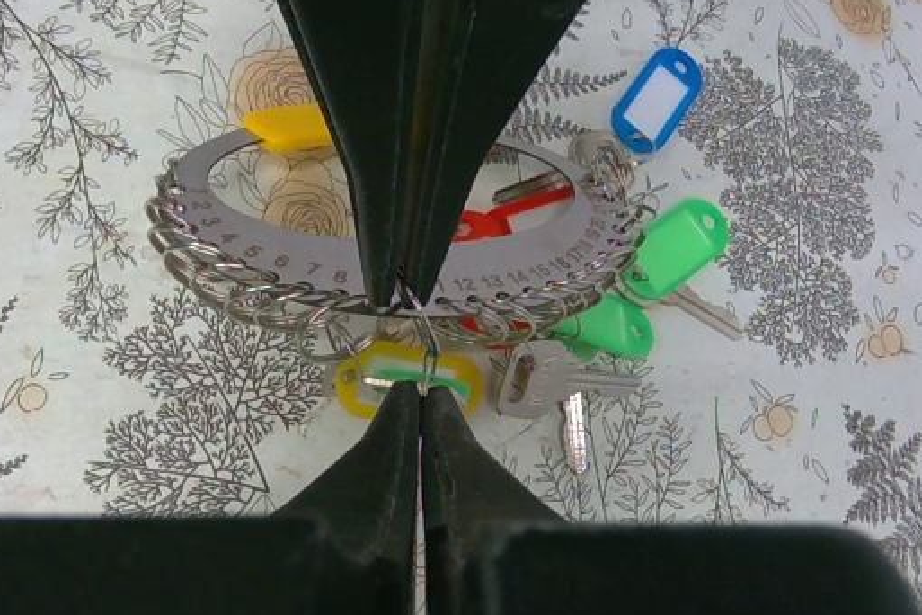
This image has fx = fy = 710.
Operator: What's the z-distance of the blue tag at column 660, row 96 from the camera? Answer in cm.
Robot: 24.5 cm
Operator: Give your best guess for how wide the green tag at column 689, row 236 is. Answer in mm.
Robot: 22 mm
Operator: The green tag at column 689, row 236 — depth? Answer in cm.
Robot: 23.6 cm
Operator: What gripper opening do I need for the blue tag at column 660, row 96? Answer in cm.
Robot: 2.1 cm
